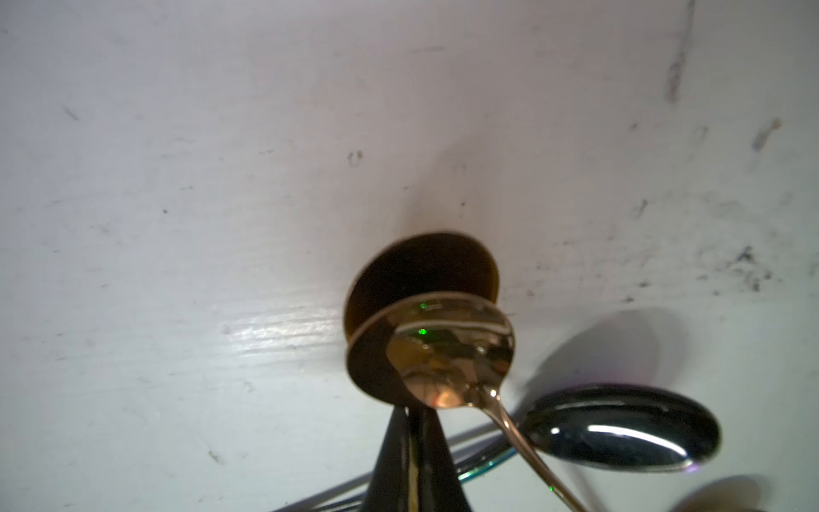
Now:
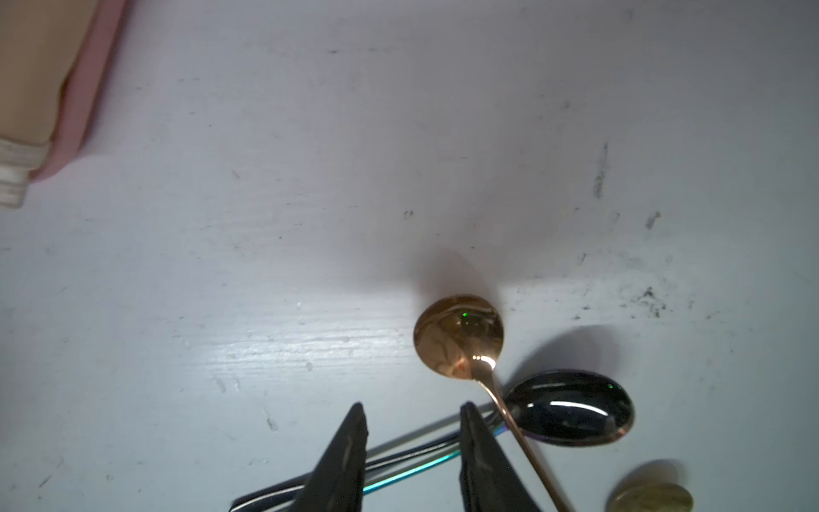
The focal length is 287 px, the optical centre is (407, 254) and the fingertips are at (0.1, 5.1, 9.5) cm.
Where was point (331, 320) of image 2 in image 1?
[265, 325]
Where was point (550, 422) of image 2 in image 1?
[587, 454]
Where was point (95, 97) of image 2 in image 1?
out of view
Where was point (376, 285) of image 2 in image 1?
[319, 270]
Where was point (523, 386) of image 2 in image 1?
[544, 404]
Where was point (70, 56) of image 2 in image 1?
out of view
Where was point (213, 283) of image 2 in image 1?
[87, 286]
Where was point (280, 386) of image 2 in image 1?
[215, 412]
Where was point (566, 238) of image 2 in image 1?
[614, 176]
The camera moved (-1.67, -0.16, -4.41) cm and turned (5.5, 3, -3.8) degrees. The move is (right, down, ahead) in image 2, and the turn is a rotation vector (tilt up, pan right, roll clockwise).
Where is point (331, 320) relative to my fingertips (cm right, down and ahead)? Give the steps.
Match in image 1: (265, 325)
Lens distortion: small
Without the rotation = (265, 325) rotated by (-5.5, -3, 3.8) degrees = (236, 347)
Disparity in x = 236 - 331 = -95 px
Pixels from centre = 236 - 407 = -171 px
Depth = (focal length × move right - pixels from centre × move ahead) / disparity = (287 × (-1.67) - (-171) × (-4.41)) / (-95) = (-479.29 - 754.11) / (-95) = -1233.4 / (-95) = 13.0 cm
Right of the camera ≈ -3.4 cm
Down from the camera ≈ 2.8 cm
Offset = (right, down, depth) - fingertips = (-3.4, 2.8, 13.0) - (0.1, 5.1, 9.5) = (-3.5, -2.3, 3.5) cm
Between the fingers? no
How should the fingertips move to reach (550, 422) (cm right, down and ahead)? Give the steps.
Match in image 1: (587, 454)
Lens distortion: small
Without the rotation = (587, 454) rotated by (-5.5, -3, 3.8) degrees = (565, 503)
Disparity in y = 503 - 422 = 81 px
Pixels from centre = 503 - 254 = 249 px
Depth = (focal length × move down - pixels from centre × move ahead) / disparity = (287 × (-0.16) - 249 × (-4.41)) / 81 = (-45.92 - (-1098.09)) / 81 = 1052.17 / 81 = 13.0 cm
Right of the camera ≈ 6.5 cm
Down from the camera ≈ 7.1 cm
Offset = (right, down, depth) - fingertips = (6.5, 7.1, 13.0) - (0.1, 5.1, 9.5) = (6.4, 2.0, 3.5) cm
Between the fingers? no
